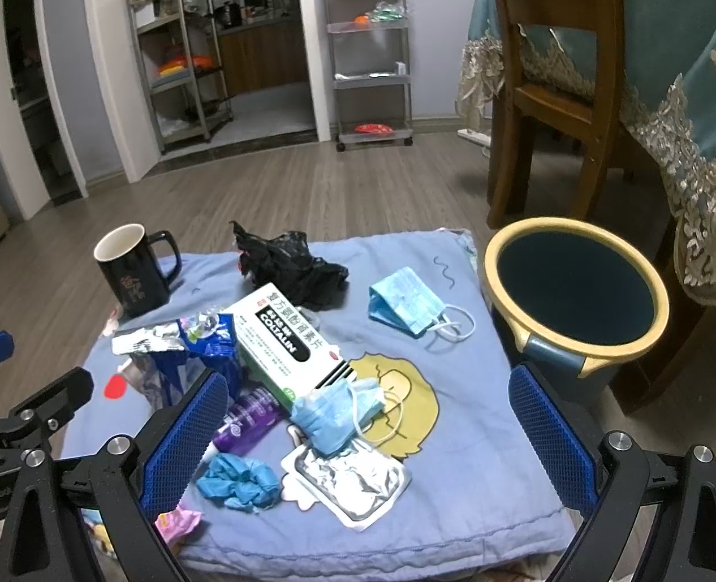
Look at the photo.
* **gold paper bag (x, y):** not visible
